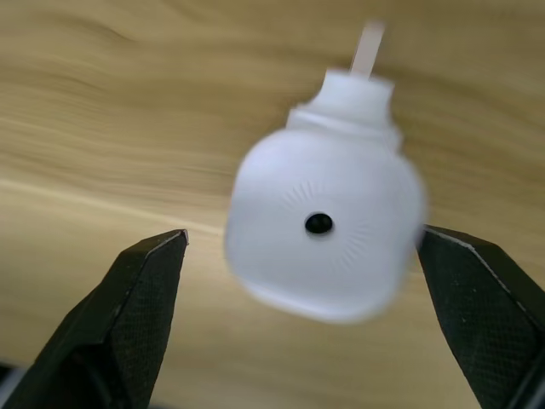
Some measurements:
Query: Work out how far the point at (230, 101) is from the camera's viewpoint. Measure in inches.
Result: The point at (230, 101) sits about 5.1 inches away.
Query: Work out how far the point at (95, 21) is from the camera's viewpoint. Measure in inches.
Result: The point at (95, 21) sits about 5.1 inches away.
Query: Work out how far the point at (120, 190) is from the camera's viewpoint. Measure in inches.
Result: The point at (120, 190) sits about 5.7 inches away.
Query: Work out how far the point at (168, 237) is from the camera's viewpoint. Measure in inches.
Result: The point at (168, 237) sits about 3.8 inches away.
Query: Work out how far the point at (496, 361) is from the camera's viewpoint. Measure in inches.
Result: The point at (496, 361) sits about 2.5 inches away.
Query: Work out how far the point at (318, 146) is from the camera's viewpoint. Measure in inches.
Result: The point at (318, 146) sits about 3.7 inches away.
